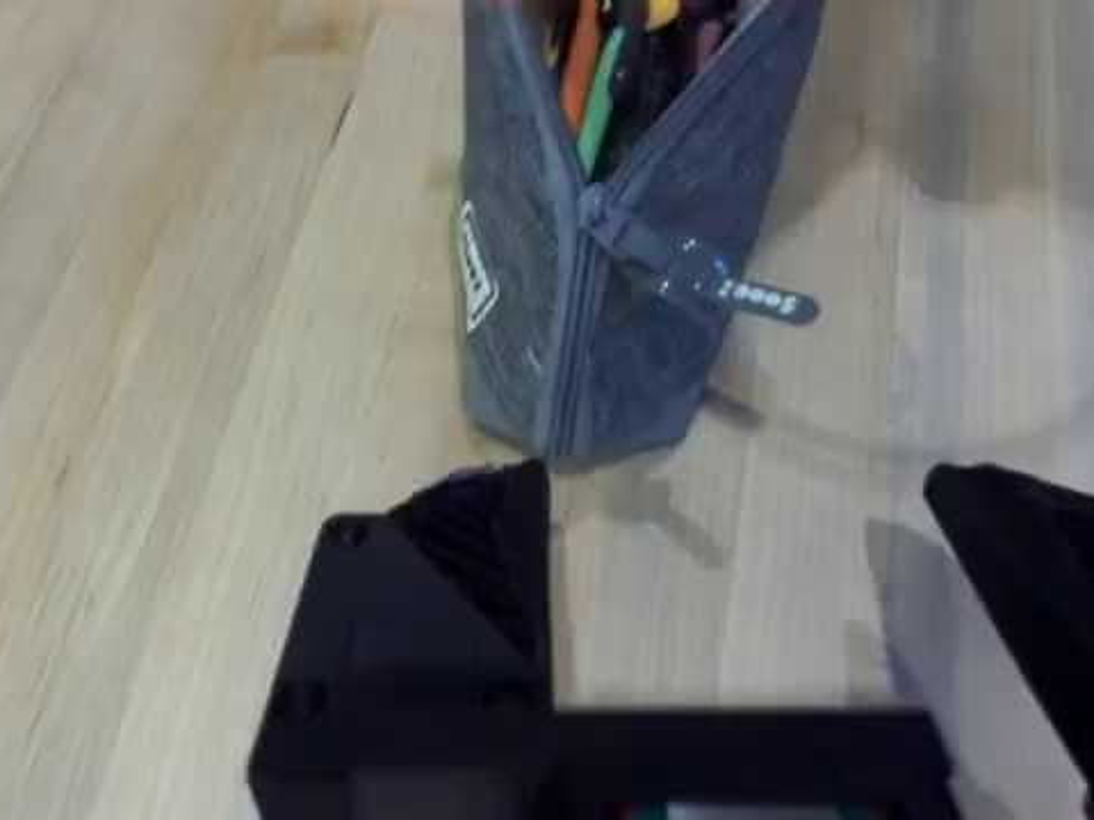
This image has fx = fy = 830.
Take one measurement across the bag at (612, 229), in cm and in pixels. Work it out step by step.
Physical span ≈ 9.5 cm
Edge pixels: (456, 227), (757, 232)
Span in the image = √((757 − 456)² + (232 − 227)²) = 301 px
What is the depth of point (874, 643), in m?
0.25
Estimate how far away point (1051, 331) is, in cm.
28.3
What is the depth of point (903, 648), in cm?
24.8
